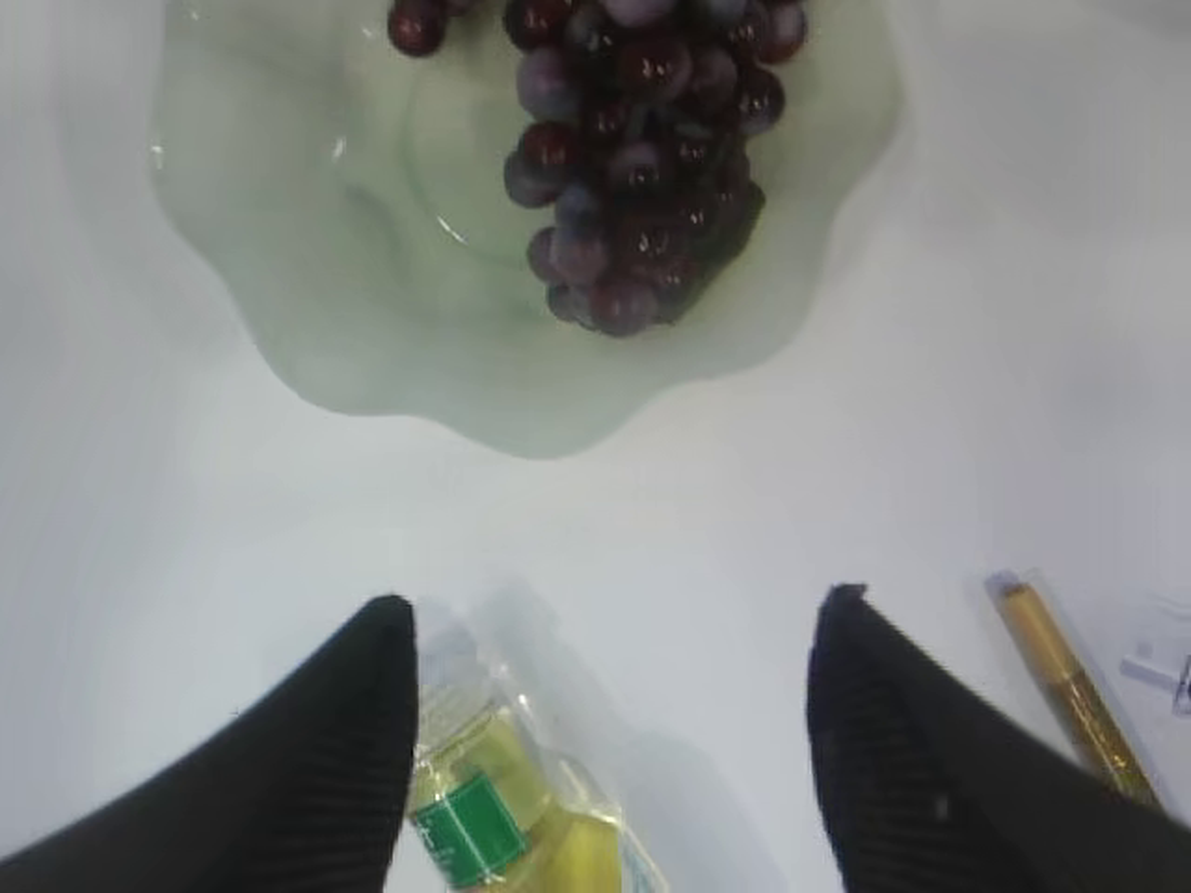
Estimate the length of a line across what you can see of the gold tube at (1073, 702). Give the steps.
Actual size: about 1.7 cm
Endpoints: (1055, 713), (1096, 690)
Apparent size = sqrt((1096 - 1055)^2 + (713 - 690)^2) = 47 px
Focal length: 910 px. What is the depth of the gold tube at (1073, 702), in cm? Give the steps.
Distance = focal length * actual size / apparent size = 910 * 1.7 / 47 = 32.9 cm
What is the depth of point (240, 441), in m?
0.33
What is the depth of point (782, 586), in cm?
32.1
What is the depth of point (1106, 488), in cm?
31.7
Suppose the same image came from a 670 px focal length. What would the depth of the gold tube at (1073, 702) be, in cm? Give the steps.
Distance = focal length * actual size / apparent size = 670 * 1.7 / 47 = 24.2 cm
